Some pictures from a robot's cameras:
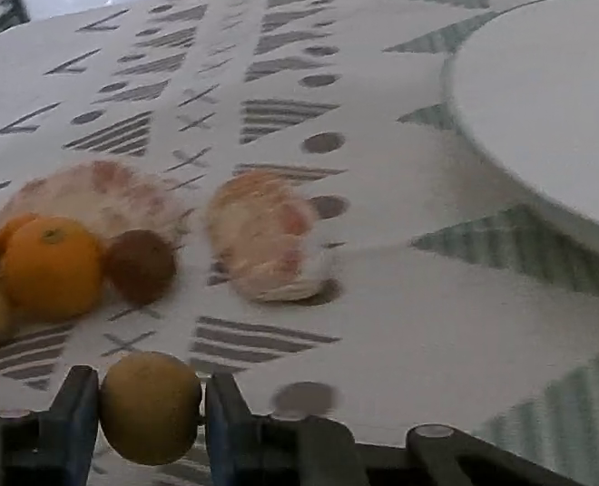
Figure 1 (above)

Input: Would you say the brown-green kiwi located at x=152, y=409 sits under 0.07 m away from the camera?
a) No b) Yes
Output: a)
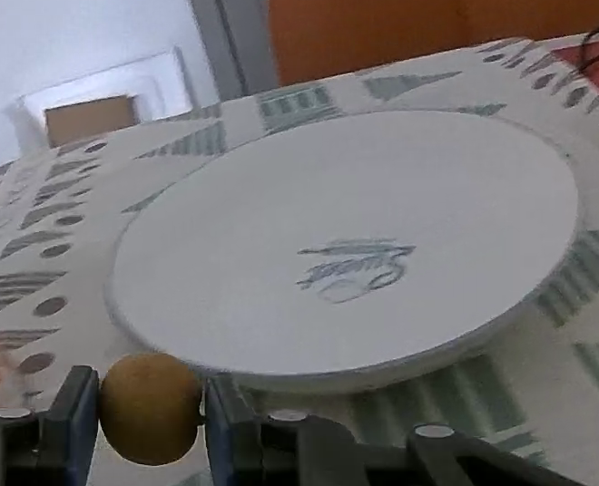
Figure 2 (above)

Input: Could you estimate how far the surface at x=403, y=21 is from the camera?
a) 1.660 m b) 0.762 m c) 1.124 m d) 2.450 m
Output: b)
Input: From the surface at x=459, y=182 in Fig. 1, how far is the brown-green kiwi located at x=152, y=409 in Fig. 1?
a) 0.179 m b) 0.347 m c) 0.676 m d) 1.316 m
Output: a)
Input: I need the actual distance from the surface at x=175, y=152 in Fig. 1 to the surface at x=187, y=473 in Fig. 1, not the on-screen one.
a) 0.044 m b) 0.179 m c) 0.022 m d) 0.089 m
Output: b)
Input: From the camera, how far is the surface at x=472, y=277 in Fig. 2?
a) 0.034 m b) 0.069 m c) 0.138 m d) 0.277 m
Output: d)
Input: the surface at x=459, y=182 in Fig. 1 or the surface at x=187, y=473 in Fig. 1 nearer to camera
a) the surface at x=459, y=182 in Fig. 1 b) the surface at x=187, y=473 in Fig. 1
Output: b)
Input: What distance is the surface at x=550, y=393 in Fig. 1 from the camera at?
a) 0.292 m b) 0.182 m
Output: b)
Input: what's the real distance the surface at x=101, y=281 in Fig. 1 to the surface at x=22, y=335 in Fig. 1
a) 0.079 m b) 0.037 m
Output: b)
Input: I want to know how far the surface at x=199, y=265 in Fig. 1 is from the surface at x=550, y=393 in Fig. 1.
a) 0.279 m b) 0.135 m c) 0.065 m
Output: b)
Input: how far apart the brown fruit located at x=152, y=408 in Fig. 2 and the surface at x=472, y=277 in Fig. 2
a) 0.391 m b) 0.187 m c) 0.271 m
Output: b)
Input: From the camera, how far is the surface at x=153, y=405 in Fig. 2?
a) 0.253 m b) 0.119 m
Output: b)
